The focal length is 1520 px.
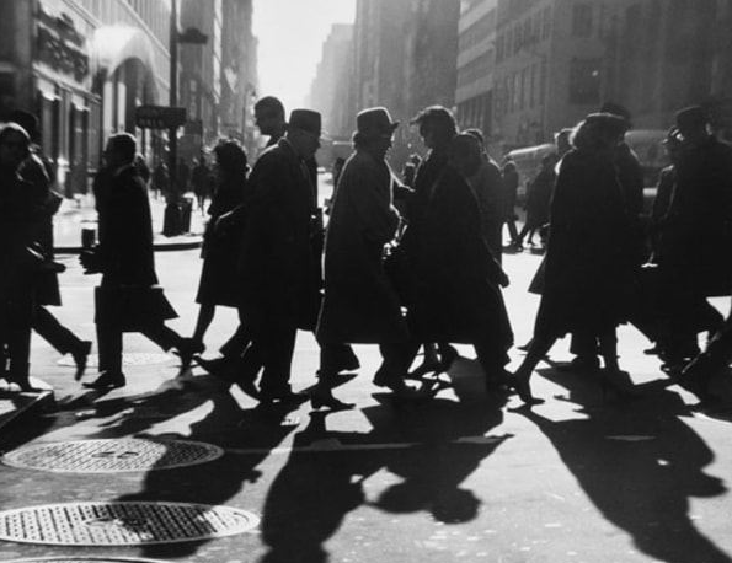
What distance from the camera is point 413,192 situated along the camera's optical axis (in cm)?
1030

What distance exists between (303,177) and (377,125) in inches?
24.3

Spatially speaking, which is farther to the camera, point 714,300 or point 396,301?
point 714,300

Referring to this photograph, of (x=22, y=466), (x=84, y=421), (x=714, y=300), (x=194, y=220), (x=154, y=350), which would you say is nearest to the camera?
(x=22, y=466)

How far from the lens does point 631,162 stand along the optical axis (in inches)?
471

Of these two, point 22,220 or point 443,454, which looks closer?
point 443,454

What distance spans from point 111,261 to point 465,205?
2.56 metres

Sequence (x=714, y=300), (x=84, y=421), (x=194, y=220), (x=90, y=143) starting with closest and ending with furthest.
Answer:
(x=84, y=421) < (x=714, y=300) < (x=194, y=220) < (x=90, y=143)

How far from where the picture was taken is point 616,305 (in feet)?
32.0

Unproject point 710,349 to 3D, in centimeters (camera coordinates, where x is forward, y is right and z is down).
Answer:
(992, 226, 45)

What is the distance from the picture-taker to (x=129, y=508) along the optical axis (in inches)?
266

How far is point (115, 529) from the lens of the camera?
20.7 ft

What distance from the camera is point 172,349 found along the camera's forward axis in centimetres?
1273

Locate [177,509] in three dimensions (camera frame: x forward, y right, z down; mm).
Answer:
(6715, -832, 1009)

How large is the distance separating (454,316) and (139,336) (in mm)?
5077

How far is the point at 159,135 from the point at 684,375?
67.8 meters

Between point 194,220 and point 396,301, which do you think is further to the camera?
point 194,220

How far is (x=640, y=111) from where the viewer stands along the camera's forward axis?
66278 millimetres

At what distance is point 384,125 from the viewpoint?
31.7 feet

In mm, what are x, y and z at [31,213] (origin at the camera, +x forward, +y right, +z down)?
(10015, -2198, -448)

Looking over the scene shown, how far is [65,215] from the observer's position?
38.4 metres

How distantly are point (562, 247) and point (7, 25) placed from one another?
3369 centimetres

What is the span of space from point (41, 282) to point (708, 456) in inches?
191
